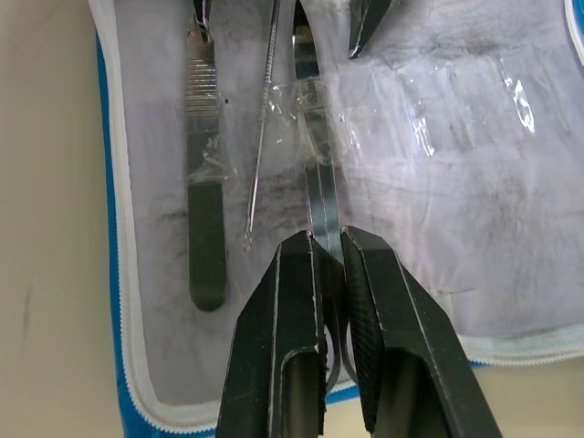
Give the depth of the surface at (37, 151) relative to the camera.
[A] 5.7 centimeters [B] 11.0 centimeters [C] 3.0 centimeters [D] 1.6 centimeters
B
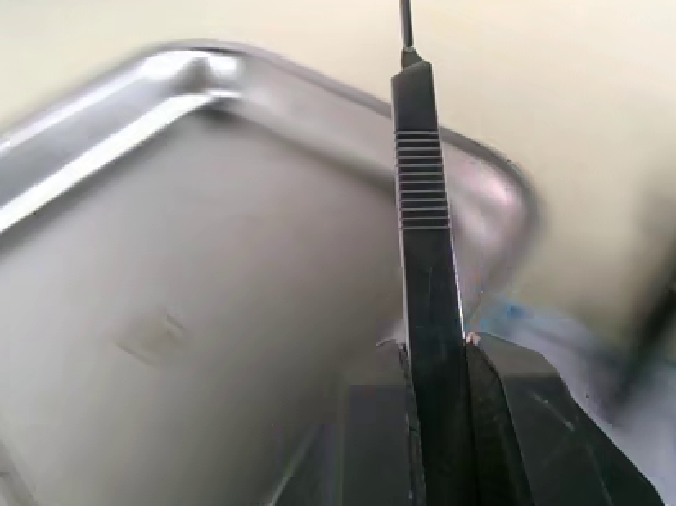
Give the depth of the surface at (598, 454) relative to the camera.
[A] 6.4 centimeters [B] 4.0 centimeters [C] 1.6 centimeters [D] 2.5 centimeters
A
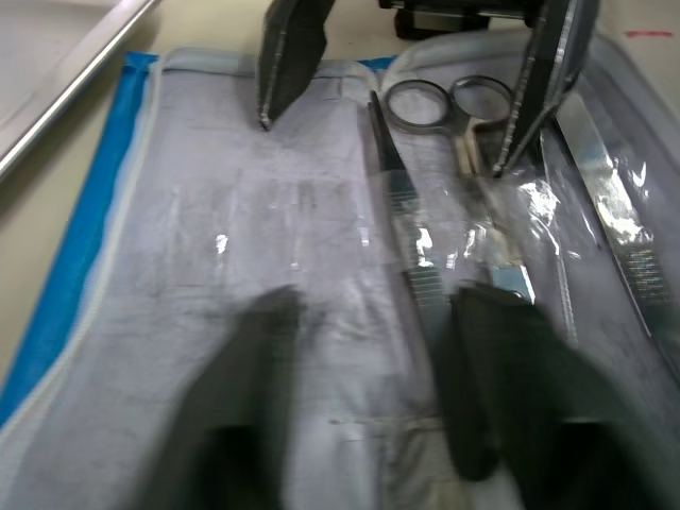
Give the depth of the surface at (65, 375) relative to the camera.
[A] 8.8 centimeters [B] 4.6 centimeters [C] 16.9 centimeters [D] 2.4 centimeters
A
